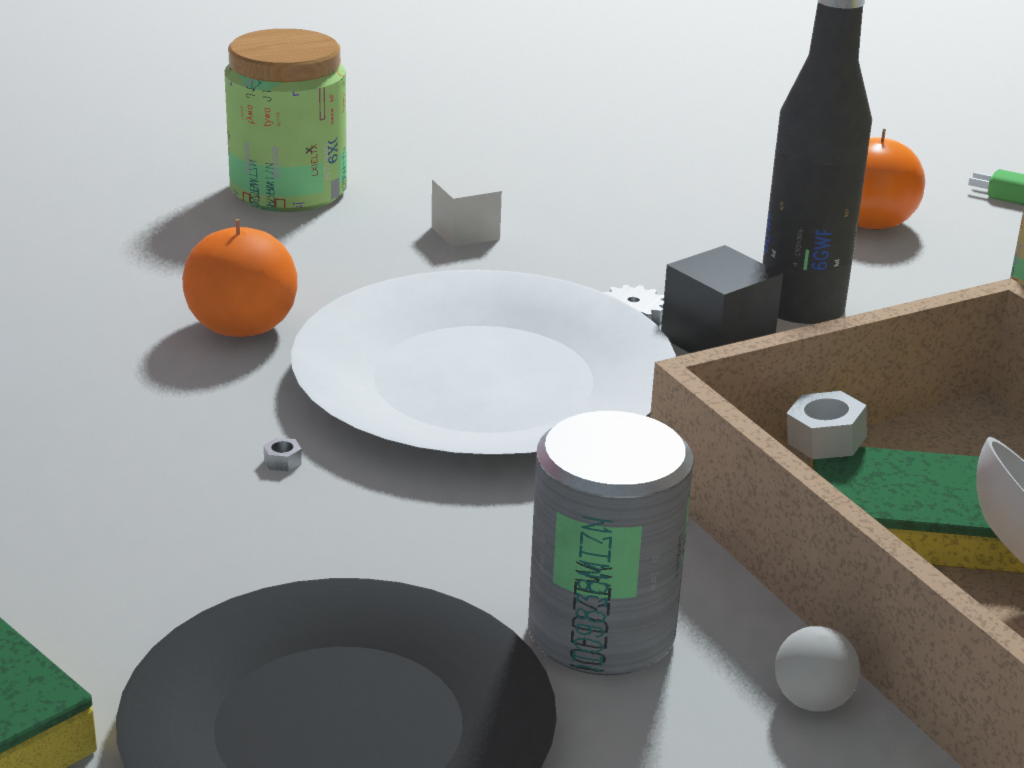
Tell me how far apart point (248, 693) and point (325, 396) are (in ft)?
0.85

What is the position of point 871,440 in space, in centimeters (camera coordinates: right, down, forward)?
(21.5, 3.4, 105.0)

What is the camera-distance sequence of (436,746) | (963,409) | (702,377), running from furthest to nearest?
(963,409) > (702,377) > (436,746)

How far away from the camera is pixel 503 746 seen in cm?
78.8

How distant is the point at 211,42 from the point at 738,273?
2.369ft

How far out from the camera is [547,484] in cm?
81.5

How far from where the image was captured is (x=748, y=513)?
36.27 inches

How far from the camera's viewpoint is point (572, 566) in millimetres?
822

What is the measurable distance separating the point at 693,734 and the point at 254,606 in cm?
22.5

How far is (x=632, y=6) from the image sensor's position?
1798 millimetres

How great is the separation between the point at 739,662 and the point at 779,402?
0.20 metres

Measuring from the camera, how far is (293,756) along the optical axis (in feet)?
2.59

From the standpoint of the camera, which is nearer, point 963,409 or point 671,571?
point 671,571

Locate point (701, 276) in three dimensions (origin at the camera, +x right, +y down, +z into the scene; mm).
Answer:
(121, -69, 1124)

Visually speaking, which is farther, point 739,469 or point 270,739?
point 739,469

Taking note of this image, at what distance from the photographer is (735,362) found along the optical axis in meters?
0.99

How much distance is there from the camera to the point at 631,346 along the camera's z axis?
3.676ft
